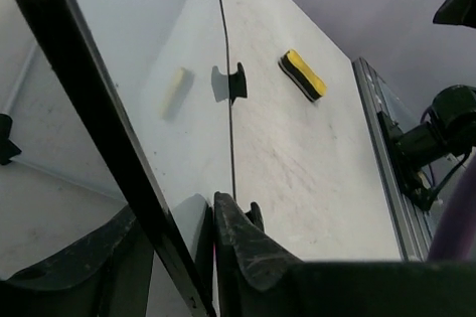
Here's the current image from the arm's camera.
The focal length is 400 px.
To grasp the sponge seen at (291,61), the jaws have to slide right.
The camera depth at the sponge seen at (291,61) is 19.7 inches.
